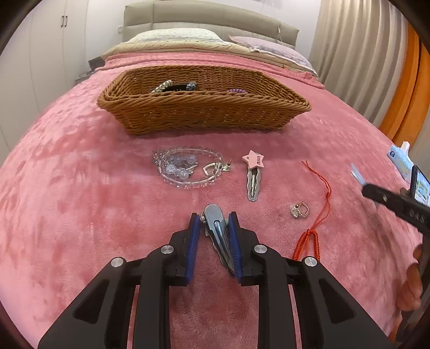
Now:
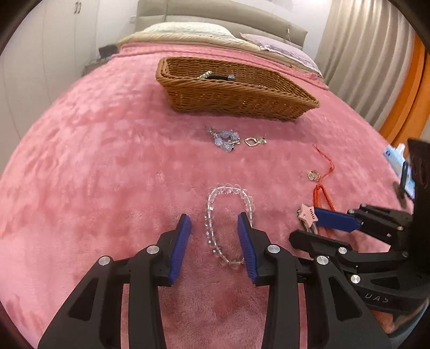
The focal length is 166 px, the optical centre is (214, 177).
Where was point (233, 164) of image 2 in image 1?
[177, 209]
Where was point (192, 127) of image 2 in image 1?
[140, 155]
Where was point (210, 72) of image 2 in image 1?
[169, 82]
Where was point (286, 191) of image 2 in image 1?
hidden
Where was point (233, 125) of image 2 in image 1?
[193, 146]
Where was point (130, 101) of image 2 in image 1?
[87, 126]
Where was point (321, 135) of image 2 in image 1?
[315, 145]
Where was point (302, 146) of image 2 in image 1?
[287, 166]
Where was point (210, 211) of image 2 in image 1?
hidden
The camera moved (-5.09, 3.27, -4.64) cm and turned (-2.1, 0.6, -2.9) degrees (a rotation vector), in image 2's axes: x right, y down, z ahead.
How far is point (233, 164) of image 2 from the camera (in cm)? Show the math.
Match in image 1: (177, 209)
Lens distortion: small
Without the rotation = (177, 209) rotated by (2.1, -0.6, 2.9) degrees = (174, 201)
Shift in x = 174 - 233 = -59 px
Pixels from centre = 174 - 214 = -40 px
Depth = (focal length * move right - pixels from centre * move ahead) / shift = (166 * (-5.09) - (-40) * (-4.64)) / (-59) = (-844.94 - 185.6) / (-59) = -1030.54 / (-59) = 17.5 cm
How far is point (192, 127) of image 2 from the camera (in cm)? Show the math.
Match in image 1: (140, 155)
Lens distortion: too large to triangulate
Estimated depth: about 20.6 cm
